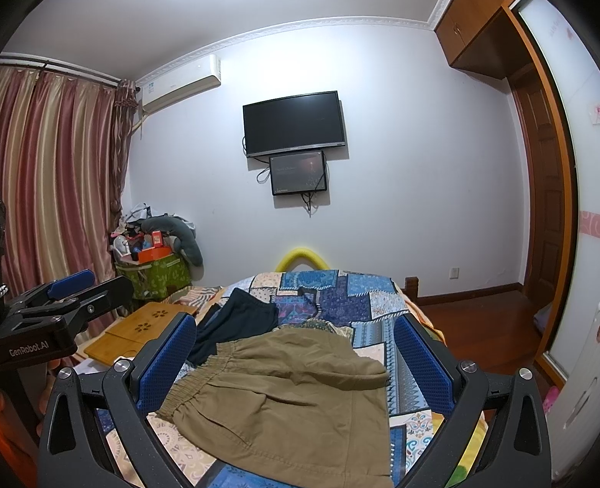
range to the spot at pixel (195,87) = 1.59 m.
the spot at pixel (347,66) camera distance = 1.46 m.
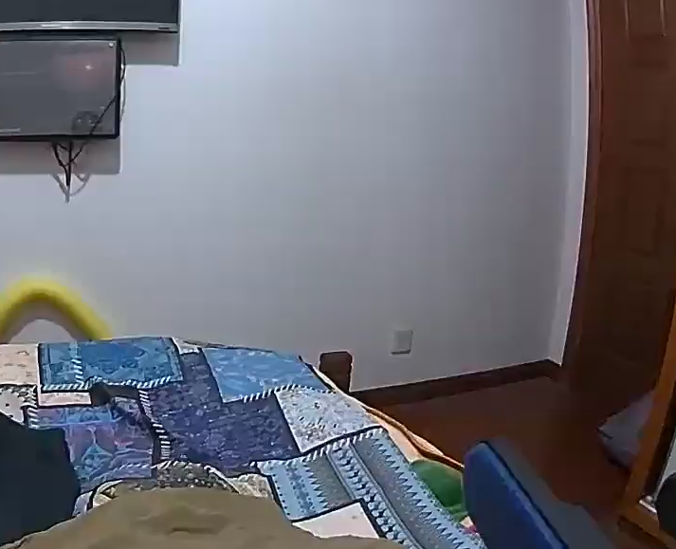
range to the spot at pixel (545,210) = 2.43 m.
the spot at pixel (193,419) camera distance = 0.86 m.
